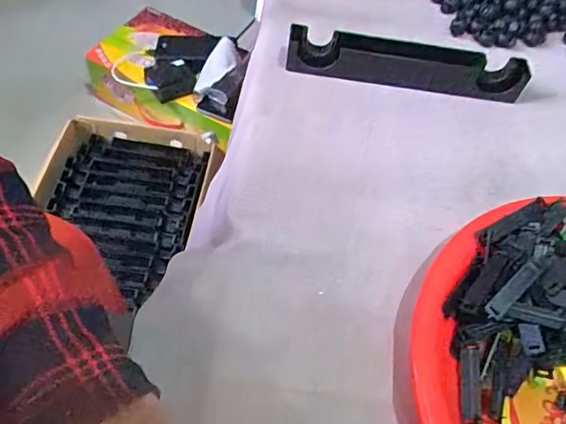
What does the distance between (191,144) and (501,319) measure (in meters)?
0.649

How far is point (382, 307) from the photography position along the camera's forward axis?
309 mm

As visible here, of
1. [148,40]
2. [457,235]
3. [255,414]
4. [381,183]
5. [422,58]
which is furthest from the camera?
[148,40]

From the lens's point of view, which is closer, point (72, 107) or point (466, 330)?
point (466, 330)

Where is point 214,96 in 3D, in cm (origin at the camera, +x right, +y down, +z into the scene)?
(-12.8, -21.5, 94.9)

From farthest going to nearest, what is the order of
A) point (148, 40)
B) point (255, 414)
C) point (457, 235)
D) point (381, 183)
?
point (148, 40) → point (381, 183) → point (457, 235) → point (255, 414)

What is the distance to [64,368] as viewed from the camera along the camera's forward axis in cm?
20.8

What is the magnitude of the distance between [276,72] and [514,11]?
0.251 meters

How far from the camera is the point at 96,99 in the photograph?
1.100 m

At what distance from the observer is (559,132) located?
1.385 ft

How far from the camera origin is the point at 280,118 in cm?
41.7

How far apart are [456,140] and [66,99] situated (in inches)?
39.04

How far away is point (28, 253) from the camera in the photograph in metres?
0.242

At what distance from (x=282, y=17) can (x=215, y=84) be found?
48.6 cm

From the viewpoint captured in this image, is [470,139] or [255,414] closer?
[255,414]

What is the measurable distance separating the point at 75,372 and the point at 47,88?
3.636 feet

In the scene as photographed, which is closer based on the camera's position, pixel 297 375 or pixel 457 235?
pixel 297 375

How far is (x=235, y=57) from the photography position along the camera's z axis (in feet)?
3.259

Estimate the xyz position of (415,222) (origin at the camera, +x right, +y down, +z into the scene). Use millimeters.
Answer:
(93, 7, 356)

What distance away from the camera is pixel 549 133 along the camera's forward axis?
0.421 meters

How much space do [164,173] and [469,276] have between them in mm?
572

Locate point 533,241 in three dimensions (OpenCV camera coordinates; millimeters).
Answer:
(155, 18, 314)

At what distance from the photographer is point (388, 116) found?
1.358 feet
